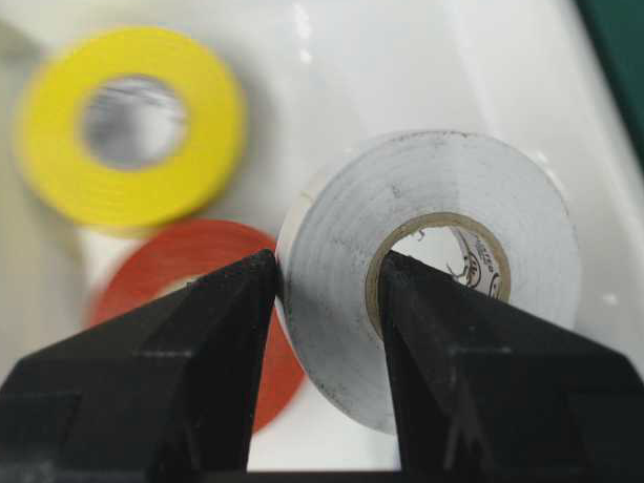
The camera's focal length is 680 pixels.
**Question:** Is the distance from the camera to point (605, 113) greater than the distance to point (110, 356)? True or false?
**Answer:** True

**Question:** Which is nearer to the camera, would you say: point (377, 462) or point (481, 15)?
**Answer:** point (377, 462)

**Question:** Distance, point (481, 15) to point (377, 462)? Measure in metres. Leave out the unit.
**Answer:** 0.178

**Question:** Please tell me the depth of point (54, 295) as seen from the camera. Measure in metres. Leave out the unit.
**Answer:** 0.237

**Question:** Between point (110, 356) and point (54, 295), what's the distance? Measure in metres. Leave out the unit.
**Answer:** 0.161

